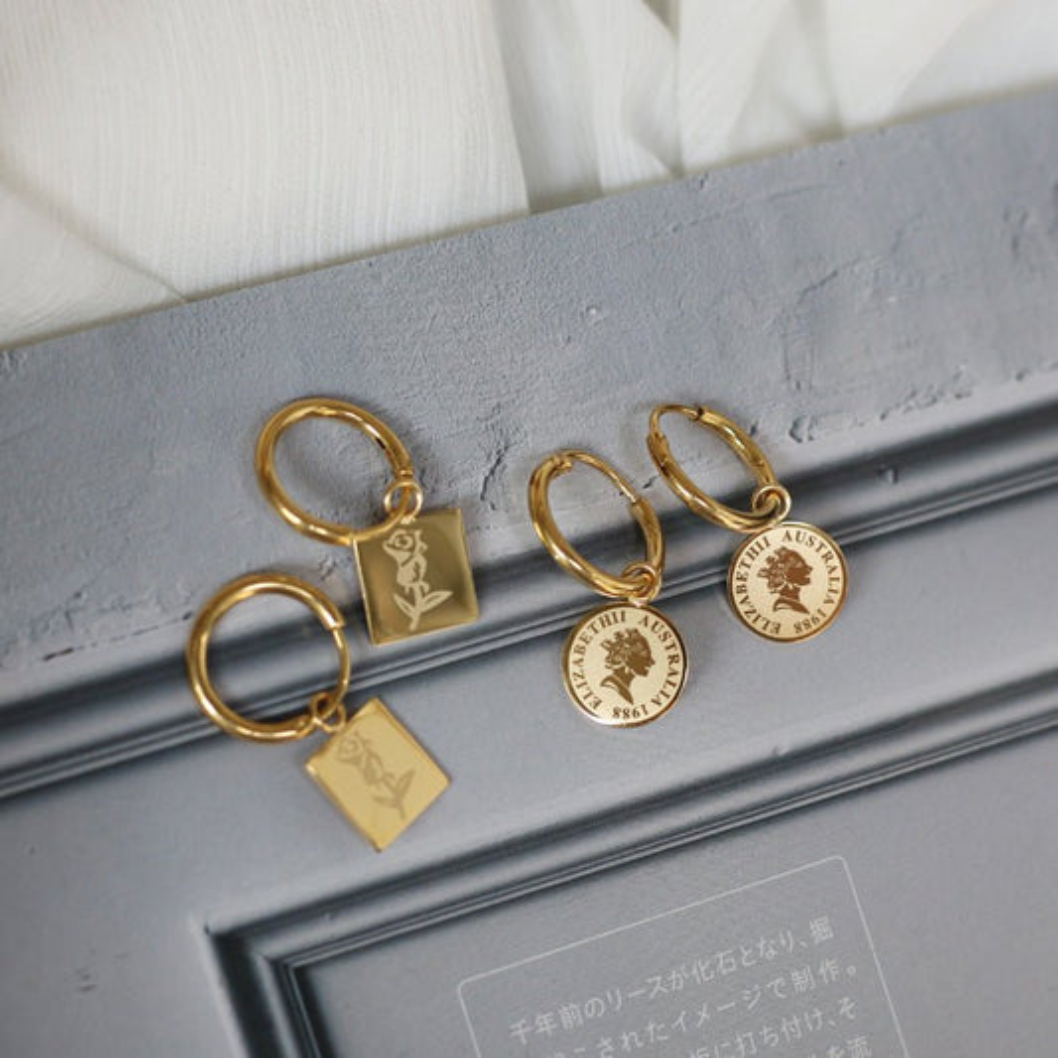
The camera is separated from the gold jewelry at (614, 634) by 15.2 centimetres.
To fit around the charm loop ring at (318, 705), the fingers should spread 1.3 centimetres.
The true width of the coin pendant at (624, 663) is 1.0 centimetres.
From where the picture was taken, the coin pendant at (624, 663) is about 15.2 centimetres away.
The overall length of the gold jewelry at (614, 634) works out to 2.3 centimetres.
